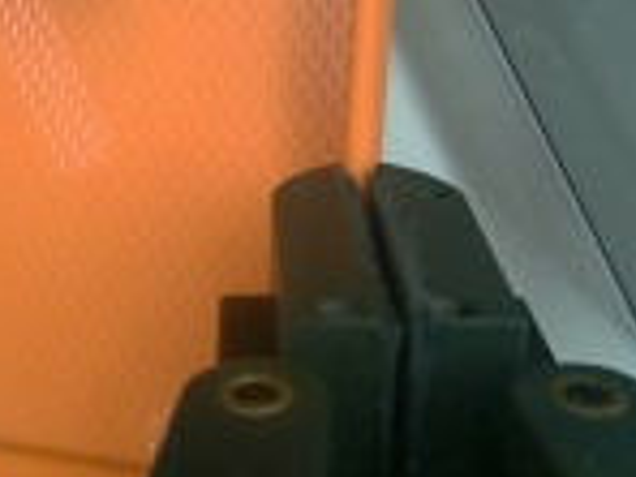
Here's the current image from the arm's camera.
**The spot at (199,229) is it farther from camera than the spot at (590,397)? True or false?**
true

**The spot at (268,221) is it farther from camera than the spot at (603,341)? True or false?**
false

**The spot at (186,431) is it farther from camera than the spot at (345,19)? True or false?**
false

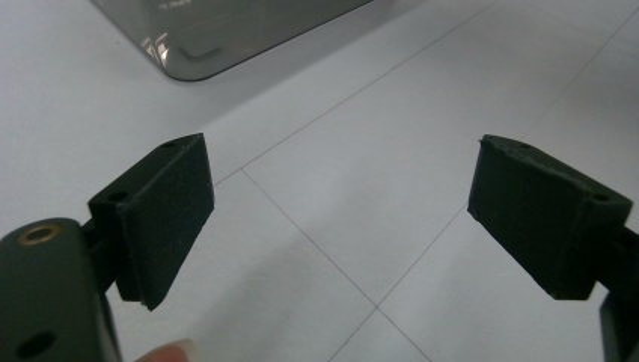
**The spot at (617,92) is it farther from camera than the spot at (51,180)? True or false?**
true

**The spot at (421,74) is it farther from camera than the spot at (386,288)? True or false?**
true

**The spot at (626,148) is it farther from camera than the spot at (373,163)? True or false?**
true

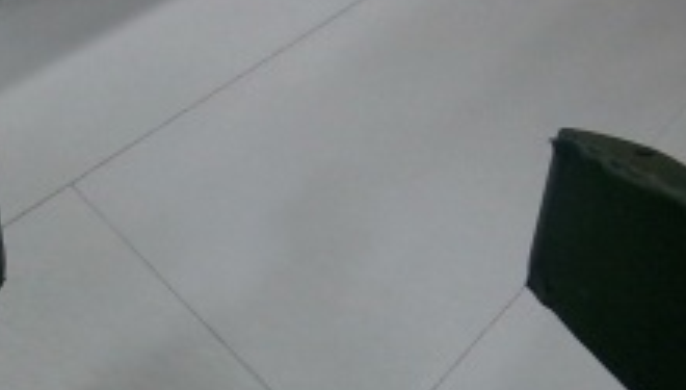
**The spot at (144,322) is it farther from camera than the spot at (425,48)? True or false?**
false

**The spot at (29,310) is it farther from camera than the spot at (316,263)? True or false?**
false

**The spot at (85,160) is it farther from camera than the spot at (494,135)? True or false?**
false

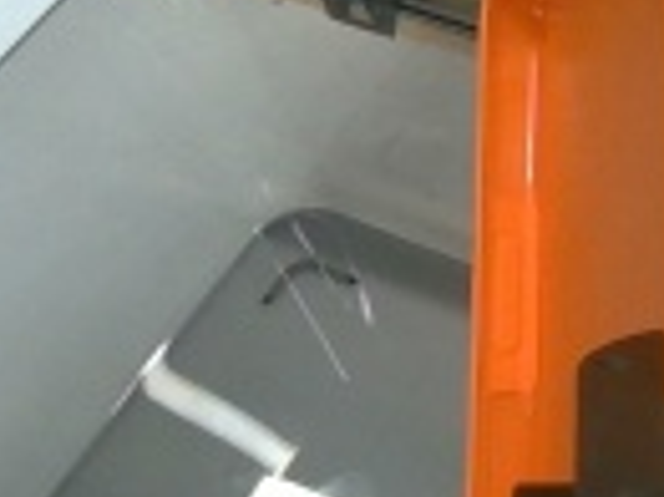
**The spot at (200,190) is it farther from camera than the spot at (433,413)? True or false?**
true

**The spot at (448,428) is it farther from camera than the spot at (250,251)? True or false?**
false

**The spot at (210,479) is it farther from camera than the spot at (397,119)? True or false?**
false

